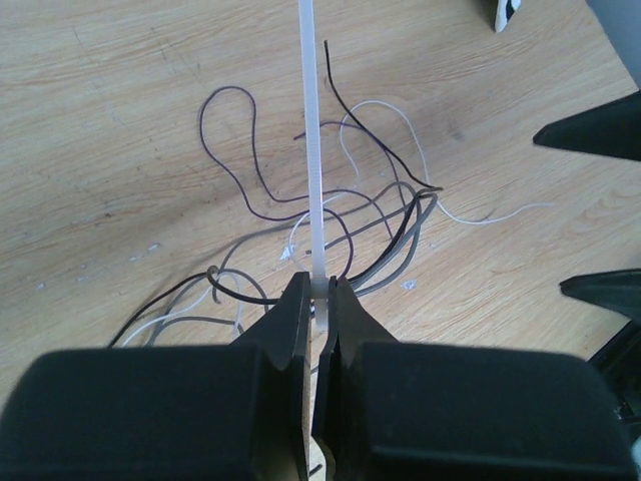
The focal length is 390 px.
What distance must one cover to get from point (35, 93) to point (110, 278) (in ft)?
0.511

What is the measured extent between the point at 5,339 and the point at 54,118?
6.53 inches

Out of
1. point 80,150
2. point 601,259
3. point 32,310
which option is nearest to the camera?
point 32,310

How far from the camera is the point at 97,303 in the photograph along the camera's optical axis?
285 mm

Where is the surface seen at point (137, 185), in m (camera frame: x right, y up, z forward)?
(-0.145, 0.044, 0.309)

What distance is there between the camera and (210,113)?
338 mm

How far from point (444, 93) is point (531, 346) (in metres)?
0.274

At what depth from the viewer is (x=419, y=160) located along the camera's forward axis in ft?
1.279

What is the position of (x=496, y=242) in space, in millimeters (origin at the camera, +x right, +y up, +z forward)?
(178, -1, 397)

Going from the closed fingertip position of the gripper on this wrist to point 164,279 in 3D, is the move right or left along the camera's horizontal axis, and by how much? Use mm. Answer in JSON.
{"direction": "left", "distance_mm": 114}

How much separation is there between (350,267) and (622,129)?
212 mm

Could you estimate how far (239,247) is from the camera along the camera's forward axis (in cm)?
32.3

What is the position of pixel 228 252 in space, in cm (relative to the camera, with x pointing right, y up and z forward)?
(-7.5, -0.9, 31.9)

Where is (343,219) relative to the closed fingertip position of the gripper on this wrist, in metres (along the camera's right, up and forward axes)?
(0.026, 0.037, 0.204)

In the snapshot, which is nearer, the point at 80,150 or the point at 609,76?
the point at 80,150

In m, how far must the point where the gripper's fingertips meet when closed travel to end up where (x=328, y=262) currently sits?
0.193

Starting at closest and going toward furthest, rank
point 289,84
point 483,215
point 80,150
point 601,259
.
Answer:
1. point 80,150
2. point 289,84
3. point 483,215
4. point 601,259

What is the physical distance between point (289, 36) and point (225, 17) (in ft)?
0.201

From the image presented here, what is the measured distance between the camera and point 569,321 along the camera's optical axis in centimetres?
40.3

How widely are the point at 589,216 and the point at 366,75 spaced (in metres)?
0.298

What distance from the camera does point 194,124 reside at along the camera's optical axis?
33.2 cm

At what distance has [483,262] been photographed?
0.388 meters

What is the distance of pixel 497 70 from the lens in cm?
44.4

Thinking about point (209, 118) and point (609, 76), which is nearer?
point (209, 118)

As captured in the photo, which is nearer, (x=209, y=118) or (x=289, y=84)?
(x=209, y=118)

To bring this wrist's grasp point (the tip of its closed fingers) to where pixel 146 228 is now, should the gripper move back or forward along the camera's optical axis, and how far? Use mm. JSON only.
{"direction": "forward", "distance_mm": 155}

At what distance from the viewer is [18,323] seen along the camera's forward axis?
26.8cm
